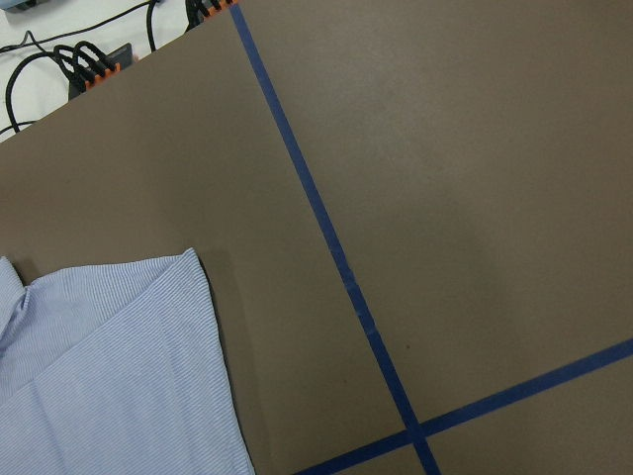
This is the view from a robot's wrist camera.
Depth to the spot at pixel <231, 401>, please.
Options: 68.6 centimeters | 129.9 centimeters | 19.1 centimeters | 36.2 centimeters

36.2 centimeters

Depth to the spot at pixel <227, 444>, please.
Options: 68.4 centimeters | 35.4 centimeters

35.4 centimeters

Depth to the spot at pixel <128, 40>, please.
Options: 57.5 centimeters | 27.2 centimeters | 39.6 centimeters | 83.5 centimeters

57.5 centimeters

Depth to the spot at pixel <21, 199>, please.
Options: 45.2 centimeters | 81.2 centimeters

45.2 centimeters

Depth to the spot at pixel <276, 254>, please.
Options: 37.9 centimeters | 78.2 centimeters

37.9 centimeters

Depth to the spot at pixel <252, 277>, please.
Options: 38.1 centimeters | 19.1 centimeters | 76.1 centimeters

38.1 centimeters

